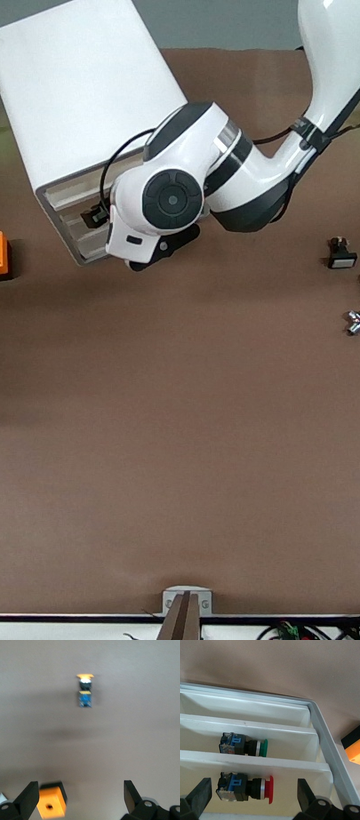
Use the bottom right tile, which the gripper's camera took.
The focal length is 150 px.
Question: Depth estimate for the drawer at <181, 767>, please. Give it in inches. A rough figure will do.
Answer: The camera is 7 in from the drawer at <181, 767>.

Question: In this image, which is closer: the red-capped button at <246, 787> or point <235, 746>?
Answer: It's the red-capped button at <246, 787>.

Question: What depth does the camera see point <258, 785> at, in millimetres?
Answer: Roughly 201 mm from the viewpoint.

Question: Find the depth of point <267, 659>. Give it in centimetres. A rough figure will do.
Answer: 25 cm from the camera.

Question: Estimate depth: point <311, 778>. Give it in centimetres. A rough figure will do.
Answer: The camera is 20 cm from point <311, 778>.

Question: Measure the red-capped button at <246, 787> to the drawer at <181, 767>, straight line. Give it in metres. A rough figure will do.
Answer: Roughly 0.09 m.

